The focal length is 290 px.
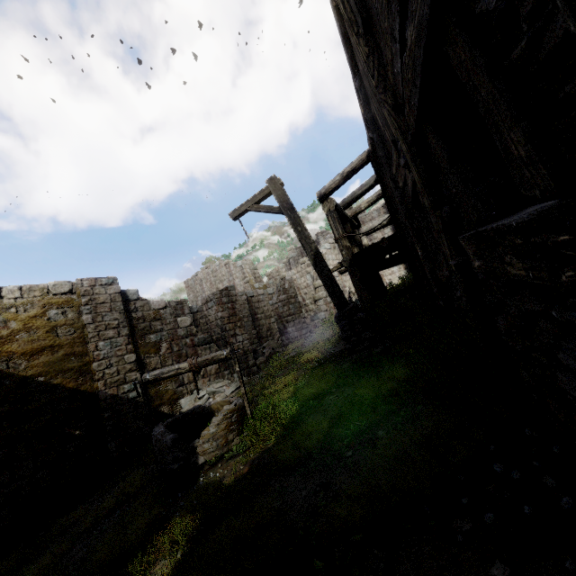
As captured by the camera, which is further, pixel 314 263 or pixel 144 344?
pixel 144 344

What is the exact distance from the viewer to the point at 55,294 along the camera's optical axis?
985 centimetres

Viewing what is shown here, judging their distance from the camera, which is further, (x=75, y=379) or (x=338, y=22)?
(x=75, y=379)

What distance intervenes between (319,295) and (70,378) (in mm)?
14801

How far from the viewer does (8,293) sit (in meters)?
9.05

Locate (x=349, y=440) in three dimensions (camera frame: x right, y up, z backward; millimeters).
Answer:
(732, -1813, -3422)

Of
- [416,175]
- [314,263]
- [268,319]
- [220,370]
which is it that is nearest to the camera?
[416,175]

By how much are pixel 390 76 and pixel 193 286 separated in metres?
34.9

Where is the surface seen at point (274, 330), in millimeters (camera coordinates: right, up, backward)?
(-1051, -3444, -23203)

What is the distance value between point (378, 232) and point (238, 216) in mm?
19579

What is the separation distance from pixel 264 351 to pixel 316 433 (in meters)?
12.5

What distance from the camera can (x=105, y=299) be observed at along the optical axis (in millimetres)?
10578

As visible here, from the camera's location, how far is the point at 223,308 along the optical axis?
46.2 ft

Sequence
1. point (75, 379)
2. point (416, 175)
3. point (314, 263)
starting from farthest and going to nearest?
point (75, 379)
point (314, 263)
point (416, 175)

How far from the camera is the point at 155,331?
38.5ft

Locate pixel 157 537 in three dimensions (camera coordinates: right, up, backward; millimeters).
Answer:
(-1565, -3005, -3465)

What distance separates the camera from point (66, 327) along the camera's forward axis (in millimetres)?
9742

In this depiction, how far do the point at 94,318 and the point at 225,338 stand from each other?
5392 millimetres

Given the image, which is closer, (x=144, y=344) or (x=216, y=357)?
(x=216, y=357)

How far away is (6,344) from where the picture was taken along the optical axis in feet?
28.3

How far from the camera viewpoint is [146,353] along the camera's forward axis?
11.2 metres

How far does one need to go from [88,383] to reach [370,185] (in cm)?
1290

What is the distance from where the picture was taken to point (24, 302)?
922 centimetres
